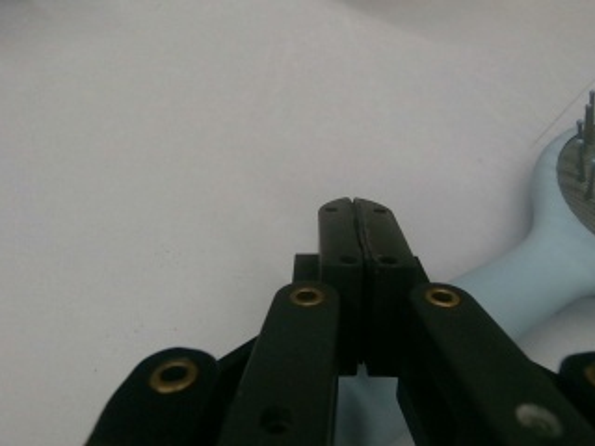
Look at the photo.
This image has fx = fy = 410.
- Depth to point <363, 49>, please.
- Its depth is about 0.204 m.
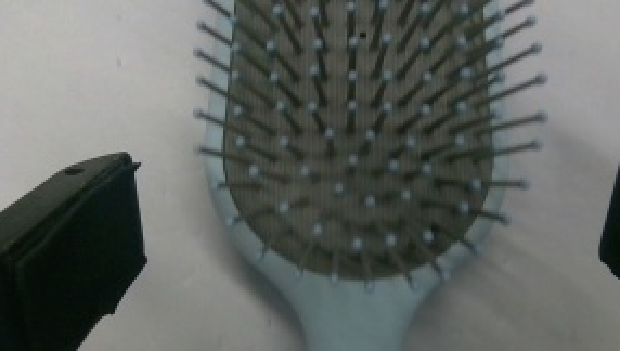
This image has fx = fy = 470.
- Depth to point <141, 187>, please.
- Its depth is about 0.127 m.
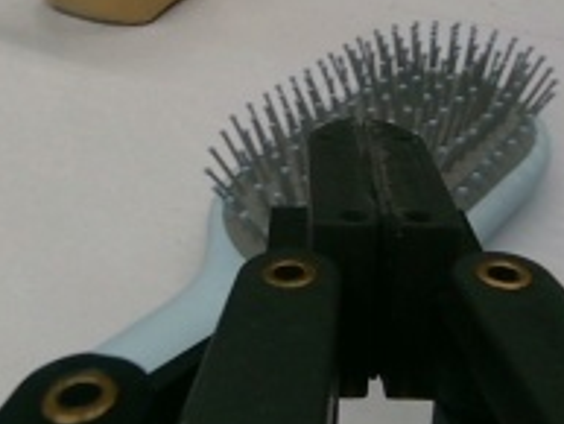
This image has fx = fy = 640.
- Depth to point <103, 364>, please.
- Its depth is about 0.063 m.
